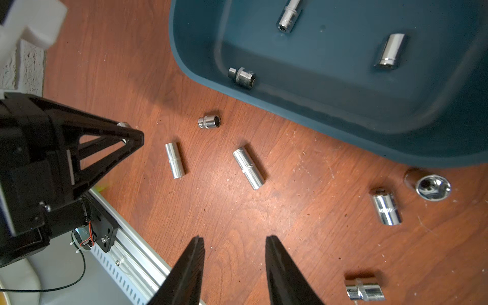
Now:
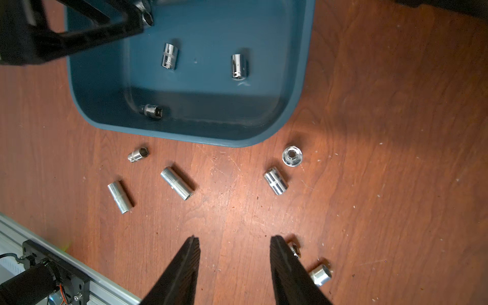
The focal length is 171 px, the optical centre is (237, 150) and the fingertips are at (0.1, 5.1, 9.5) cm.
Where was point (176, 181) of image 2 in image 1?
[250, 166]
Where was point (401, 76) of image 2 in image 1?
out of view
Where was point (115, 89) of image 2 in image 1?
[207, 39]
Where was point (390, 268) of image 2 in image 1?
out of view
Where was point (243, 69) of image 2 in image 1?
[399, 56]
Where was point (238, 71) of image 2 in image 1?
[389, 57]
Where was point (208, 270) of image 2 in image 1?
[253, 266]
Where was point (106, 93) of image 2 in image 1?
[198, 39]
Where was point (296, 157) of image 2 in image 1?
[431, 189]
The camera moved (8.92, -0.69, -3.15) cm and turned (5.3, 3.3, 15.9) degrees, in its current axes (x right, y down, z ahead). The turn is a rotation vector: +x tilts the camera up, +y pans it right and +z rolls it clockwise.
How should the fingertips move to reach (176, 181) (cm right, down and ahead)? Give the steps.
Match in image 1: (250, 166)
Lens distortion: small
Corrected for the turn = (250, 166) rotated by (-5.3, -3.3, -15.9) degrees = (246, 179)
Disparity in x = 246 − 176 = 70 px
Pixels from centre = 246 − 237 = 9 px
Depth = (focal length × move right − pixels from centre × move ahead) / disparity = (171 × 8.92 − 9 × (-3.15)) / 70 = (1525.32 − (-28.35)) / 70 = 1553.67 / 70 = 22.2 cm
Right of the camera ≈ -8.0 cm
Down from the camera ≈ 3.7 cm
Offset = (right, down, depth) − fingertips = (-8.0, 3.7, 22.2) − (0.1, 5.1, 9.5) = (-8.1, -1.4, 12.7) cm
Between the fingers? no
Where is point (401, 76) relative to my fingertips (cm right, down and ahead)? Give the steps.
Match in image 1: out of view, so can't triangulate
Depth by eye ≈ 15.0 cm
Right of the camera ≈ 14.4 cm
Down from the camera ≈ -6.1 cm
Offset = (right, down, depth) − fingertips = (14.4, -6.1, 15.0) − (0.1, 5.1, 9.5) = (14.3, -11.2, 5.5) cm
Between the fingers? no
